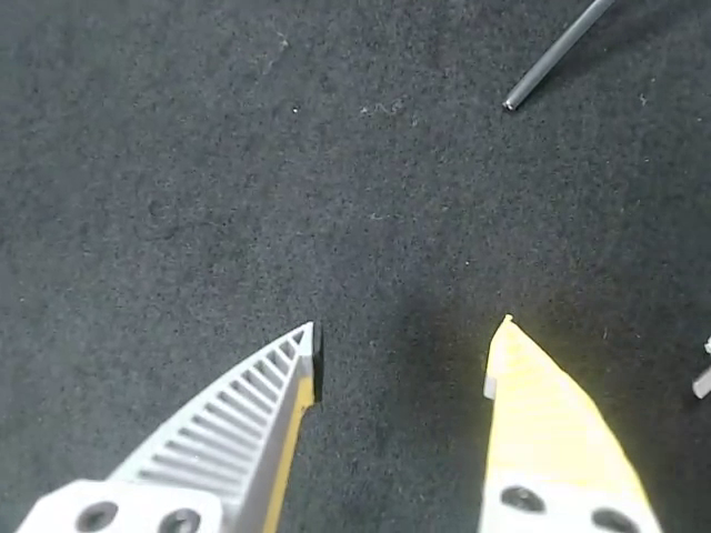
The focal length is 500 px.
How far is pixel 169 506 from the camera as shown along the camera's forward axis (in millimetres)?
70

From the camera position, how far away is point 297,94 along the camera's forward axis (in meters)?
0.17

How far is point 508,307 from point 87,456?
5.63 inches

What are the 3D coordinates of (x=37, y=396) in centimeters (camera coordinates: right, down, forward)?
(-10.1, 4.5, 16.7)

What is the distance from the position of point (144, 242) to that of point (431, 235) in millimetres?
94

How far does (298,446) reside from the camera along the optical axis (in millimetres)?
159

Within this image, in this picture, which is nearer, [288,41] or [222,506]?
[222,506]

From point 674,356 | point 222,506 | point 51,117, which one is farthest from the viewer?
point 51,117

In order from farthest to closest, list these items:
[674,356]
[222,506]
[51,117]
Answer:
[51,117]
[674,356]
[222,506]

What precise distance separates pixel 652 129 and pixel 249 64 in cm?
13.1

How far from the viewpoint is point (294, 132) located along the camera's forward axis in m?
0.17

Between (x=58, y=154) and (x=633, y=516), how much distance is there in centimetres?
18.6

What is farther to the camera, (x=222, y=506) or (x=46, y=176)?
(x=46, y=176)

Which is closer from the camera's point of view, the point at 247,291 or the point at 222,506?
the point at 222,506

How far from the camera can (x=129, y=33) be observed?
0.17 m

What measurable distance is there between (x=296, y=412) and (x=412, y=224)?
77 mm

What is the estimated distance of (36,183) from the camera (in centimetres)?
17.3

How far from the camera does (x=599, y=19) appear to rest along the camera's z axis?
16.3 centimetres

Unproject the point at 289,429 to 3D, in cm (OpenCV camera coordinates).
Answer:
(-1.1, 3.4, 10.2)

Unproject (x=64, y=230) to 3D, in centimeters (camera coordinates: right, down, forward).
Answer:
(-9.4, -1.0, 17.1)

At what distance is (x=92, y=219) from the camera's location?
170 mm

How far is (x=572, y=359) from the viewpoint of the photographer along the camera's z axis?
15.6cm
